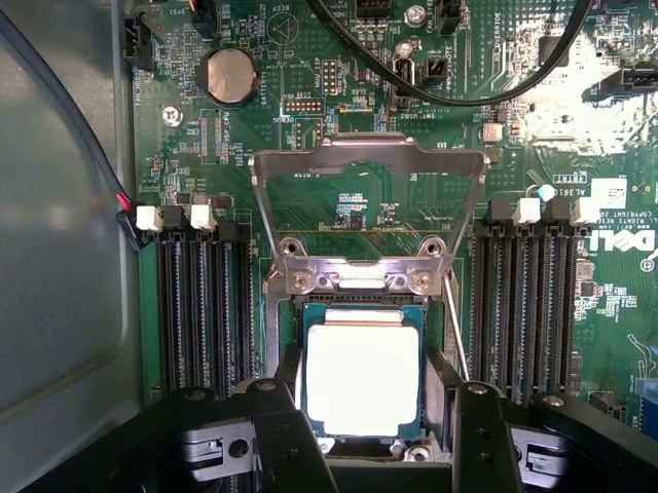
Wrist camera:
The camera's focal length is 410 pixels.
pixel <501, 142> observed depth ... 15.6 cm
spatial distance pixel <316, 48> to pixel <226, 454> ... 14.3 cm
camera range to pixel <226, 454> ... 9.5 cm
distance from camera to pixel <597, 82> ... 15.2 cm
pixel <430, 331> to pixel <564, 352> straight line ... 5.4 cm
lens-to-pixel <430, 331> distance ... 16.0 cm
